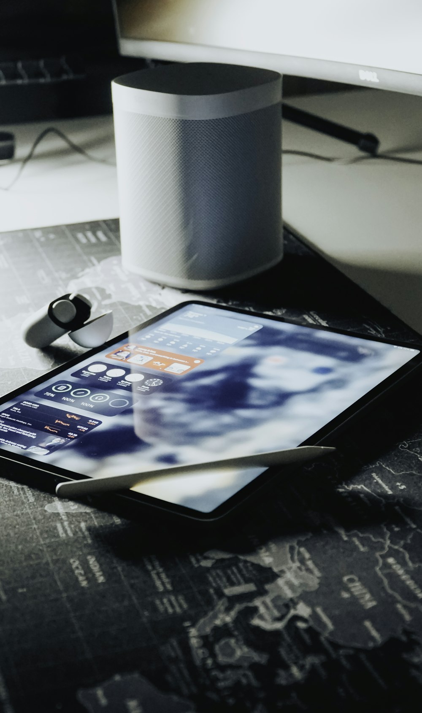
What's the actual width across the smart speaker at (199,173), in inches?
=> 4.6 in
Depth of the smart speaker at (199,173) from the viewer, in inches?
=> 33.4 in
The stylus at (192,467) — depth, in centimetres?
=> 65.1 cm
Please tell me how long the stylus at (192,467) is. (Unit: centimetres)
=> 15.3 cm
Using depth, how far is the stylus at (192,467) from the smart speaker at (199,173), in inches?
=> 10.8 in
